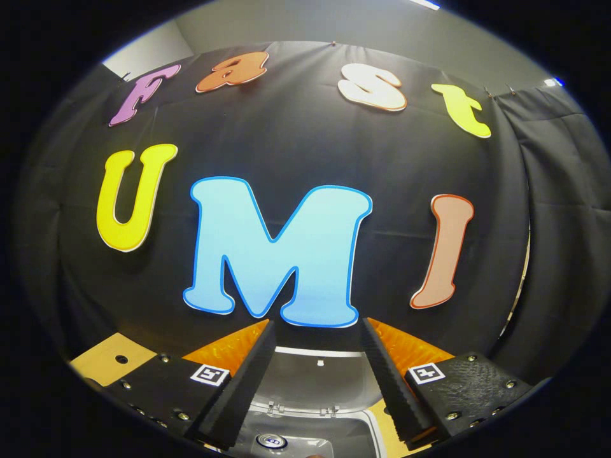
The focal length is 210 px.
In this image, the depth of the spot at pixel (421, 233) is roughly 349 millimetres.
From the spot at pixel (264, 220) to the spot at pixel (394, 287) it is 281 millimetres.
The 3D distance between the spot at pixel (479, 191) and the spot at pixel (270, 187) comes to 488 millimetres.
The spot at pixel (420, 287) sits 358 millimetres from the camera.
